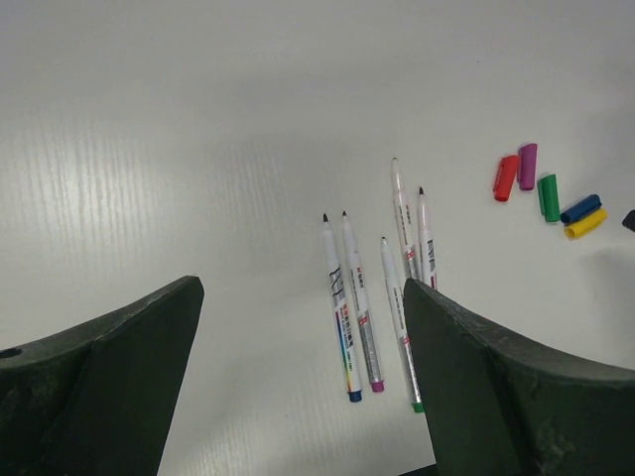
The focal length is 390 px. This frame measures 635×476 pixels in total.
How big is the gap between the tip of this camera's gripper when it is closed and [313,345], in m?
0.136

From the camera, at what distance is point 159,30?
0.284 metres

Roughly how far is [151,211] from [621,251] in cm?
40.3

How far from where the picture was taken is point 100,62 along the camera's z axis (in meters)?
0.270

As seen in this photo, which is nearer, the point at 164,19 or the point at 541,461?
the point at 541,461

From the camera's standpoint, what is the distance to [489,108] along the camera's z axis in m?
0.342

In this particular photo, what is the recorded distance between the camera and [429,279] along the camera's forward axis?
0.295m

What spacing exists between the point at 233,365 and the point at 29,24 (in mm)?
271

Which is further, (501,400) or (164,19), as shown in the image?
(164,19)

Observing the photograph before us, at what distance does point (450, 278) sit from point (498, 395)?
24.5 centimetres

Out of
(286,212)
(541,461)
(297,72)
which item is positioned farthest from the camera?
(297,72)

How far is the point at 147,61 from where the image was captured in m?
0.278

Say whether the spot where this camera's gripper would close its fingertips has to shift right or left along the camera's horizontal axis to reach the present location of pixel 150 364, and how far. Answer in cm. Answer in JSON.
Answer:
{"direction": "left", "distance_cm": 4.8}

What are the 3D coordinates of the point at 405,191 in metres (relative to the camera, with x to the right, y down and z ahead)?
(0.070, -0.039, 0.308)

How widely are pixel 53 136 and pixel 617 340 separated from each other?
0.473 meters

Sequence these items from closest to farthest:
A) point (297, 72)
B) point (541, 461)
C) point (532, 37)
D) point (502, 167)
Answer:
1. point (541, 461)
2. point (297, 72)
3. point (502, 167)
4. point (532, 37)

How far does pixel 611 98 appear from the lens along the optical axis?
37.9 centimetres

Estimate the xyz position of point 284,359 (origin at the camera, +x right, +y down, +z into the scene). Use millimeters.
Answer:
(-22, 82, 267)

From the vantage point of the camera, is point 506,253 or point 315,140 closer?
point 315,140

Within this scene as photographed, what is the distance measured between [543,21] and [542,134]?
120 millimetres

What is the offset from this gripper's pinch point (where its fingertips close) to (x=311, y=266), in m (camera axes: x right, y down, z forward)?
(-0.005, 0.000, 0.133)

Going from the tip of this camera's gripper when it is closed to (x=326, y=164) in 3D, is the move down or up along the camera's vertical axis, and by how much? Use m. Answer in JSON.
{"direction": "up", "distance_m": 0.077}

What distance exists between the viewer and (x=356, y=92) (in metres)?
0.313

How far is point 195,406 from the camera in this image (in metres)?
0.250

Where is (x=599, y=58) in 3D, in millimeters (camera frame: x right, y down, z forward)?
(284, -183, 385)

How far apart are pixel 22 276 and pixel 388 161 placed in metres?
0.265

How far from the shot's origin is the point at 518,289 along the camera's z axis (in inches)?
12.61
